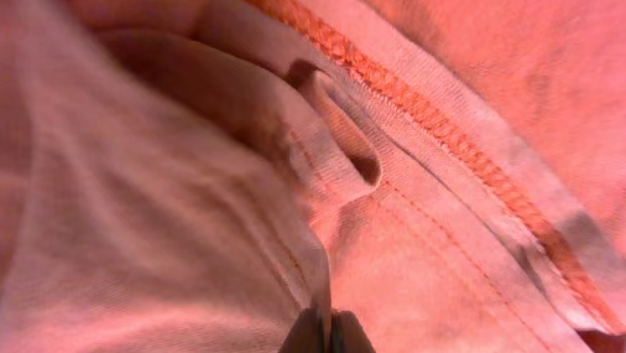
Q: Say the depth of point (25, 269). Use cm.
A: 14 centimetres.
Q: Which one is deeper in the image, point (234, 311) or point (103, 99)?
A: Point (234, 311).
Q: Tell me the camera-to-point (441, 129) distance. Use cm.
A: 10 centimetres.
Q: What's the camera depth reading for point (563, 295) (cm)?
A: 11 centimetres.
